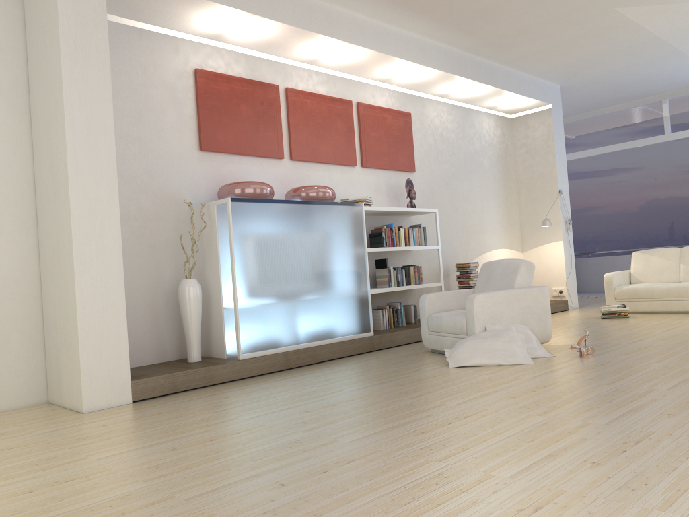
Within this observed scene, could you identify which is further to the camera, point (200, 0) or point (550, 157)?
point (550, 157)

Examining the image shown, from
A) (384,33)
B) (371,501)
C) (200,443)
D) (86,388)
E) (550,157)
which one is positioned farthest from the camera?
(550,157)

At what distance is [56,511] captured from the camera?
2318 millimetres

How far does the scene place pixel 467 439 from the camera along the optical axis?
2.86 m

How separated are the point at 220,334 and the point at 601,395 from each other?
3157 mm

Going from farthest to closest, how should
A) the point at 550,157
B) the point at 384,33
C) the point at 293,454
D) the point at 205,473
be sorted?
the point at 550,157, the point at 384,33, the point at 293,454, the point at 205,473

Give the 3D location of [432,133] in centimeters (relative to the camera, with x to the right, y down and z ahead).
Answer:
(124, -174, 833)

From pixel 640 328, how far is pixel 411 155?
346 cm

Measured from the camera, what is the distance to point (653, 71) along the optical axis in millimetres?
9168

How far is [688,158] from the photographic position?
15.2 meters

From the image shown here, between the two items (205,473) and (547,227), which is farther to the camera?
(547,227)

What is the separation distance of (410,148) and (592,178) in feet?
30.7

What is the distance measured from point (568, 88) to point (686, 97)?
2531 mm

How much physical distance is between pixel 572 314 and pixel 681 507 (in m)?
7.08

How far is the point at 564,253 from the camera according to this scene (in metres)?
9.30

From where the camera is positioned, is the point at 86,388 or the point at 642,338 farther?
the point at 642,338

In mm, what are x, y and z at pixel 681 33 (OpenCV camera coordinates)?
(4316, -2884, 7647)

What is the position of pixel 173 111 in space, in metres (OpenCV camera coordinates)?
(-1.59, -1.37, 5.57)

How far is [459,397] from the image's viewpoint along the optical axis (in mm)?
3778

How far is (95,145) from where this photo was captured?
4.33 m

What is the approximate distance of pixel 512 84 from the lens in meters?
8.54

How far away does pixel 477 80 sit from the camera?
26.0ft

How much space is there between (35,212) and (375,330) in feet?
11.9
